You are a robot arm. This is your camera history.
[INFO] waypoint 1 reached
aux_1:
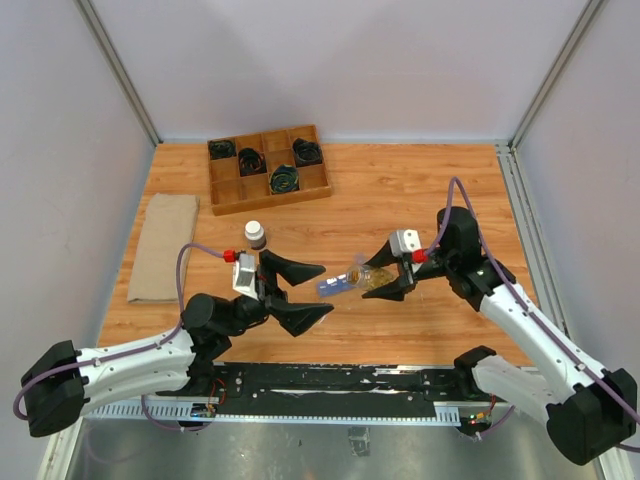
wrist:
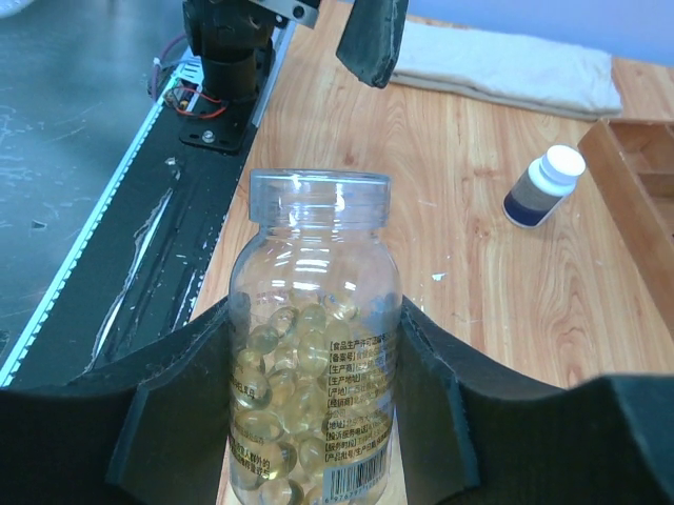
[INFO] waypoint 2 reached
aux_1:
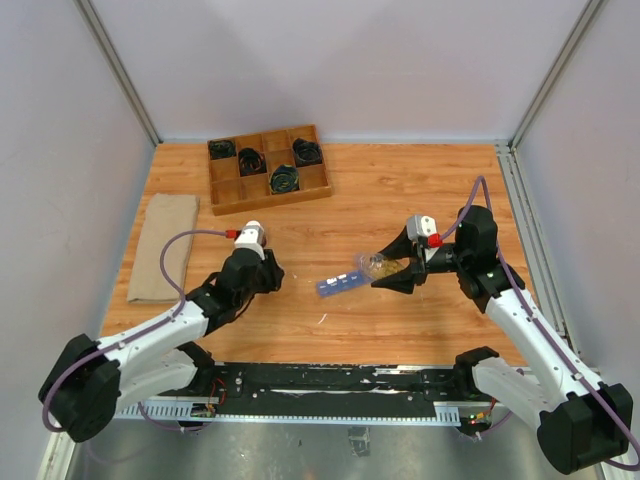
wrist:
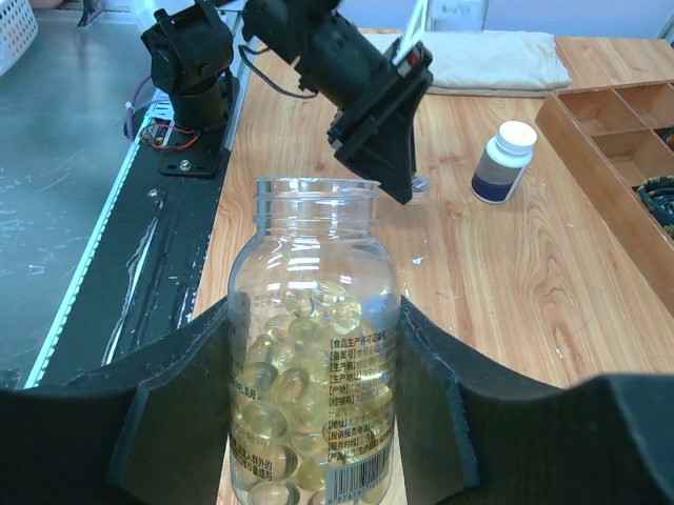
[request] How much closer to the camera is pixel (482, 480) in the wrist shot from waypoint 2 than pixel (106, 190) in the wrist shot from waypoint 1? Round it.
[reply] 14 inches
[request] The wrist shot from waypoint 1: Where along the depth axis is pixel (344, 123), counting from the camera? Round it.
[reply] 20 inches
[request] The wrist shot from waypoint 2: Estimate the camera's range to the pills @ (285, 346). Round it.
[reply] 4 inches
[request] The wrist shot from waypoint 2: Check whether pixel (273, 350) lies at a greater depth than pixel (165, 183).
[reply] no
